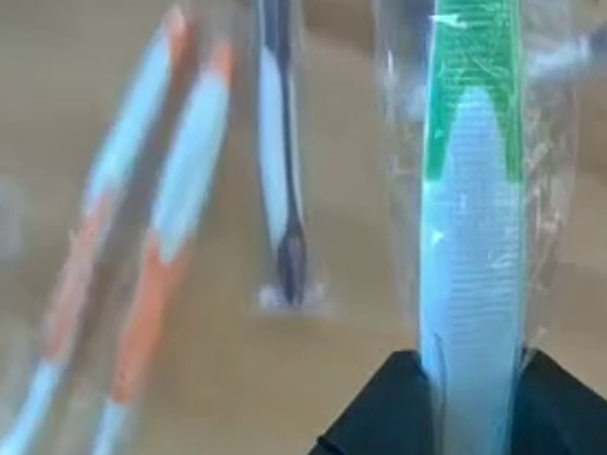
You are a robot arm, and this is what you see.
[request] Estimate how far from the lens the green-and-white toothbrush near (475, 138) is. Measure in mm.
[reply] The depth is 95 mm.
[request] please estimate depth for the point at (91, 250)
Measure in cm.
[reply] Somewhere near 24.8 cm.
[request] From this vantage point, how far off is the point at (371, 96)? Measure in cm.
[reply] The point at (371, 96) sits about 24.2 cm away.
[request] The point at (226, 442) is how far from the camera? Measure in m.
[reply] I'd estimate 0.254 m.
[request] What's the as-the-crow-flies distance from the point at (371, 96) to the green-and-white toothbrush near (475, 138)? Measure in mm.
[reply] Somewhere around 150 mm.
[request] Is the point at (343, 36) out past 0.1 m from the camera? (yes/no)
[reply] yes
